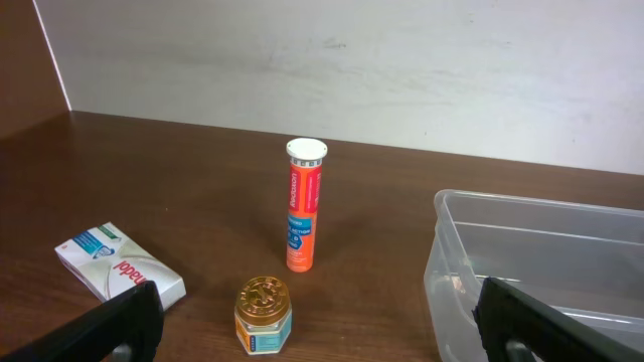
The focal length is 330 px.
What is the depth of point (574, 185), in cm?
55.0
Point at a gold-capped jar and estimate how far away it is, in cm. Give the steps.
Position in the image: (263, 303)
Endpoints: (236, 317), (291, 313)
Span in pixels = sqrt((291 - 236)**2 + (317 - 313)**2) = 55 px
True span ~ 4.0 cm
Depth = focal length * true span / span in pixels = 330 * 4.0 / 55 = 24.0 cm
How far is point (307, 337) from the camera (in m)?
0.272
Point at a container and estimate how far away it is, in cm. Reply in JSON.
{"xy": [305, 149], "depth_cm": 27.7}
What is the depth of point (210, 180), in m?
0.474
